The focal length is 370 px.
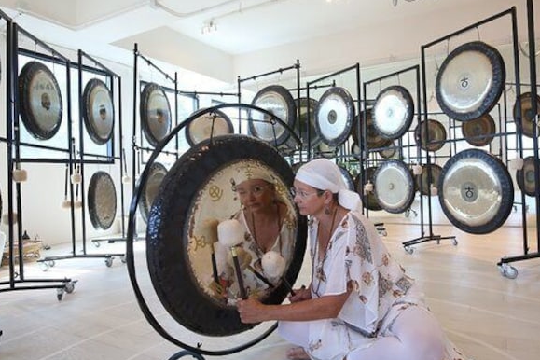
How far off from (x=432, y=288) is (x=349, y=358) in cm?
152

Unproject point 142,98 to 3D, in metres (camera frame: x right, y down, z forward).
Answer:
(-1.69, -1.10, 5.09)

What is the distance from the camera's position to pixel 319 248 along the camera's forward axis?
162cm

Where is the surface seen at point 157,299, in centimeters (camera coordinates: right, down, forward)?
(-86, 92, 296)

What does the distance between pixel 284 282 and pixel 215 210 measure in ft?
1.60

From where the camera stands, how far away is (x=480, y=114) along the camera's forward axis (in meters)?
3.40

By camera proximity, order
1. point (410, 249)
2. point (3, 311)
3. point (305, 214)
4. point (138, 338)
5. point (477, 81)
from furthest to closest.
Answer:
point (410, 249), point (477, 81), point (3, 311), point (138, 338), point (305, 214)

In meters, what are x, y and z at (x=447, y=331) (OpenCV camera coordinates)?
(0.98, 0.83, 1.94)

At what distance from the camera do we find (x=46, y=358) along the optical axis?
6.57 feet

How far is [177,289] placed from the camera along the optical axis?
1286 millimetres

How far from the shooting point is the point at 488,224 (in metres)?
3.24

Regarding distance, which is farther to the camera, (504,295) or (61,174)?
(61,174)

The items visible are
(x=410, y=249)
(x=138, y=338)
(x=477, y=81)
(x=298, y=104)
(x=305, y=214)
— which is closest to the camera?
(x=305, y=214)

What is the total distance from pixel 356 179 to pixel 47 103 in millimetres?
4934

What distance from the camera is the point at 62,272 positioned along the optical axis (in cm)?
405

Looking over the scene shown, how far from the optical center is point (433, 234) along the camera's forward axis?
4.87m

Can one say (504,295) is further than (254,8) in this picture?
No

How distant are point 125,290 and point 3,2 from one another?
3442 millimetres

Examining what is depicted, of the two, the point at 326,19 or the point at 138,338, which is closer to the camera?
the point at 138,338

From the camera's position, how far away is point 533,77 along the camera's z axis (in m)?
2.84

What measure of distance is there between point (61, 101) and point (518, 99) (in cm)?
425

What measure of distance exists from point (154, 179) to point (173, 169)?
4.14m

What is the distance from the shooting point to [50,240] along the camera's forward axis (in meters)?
5.96
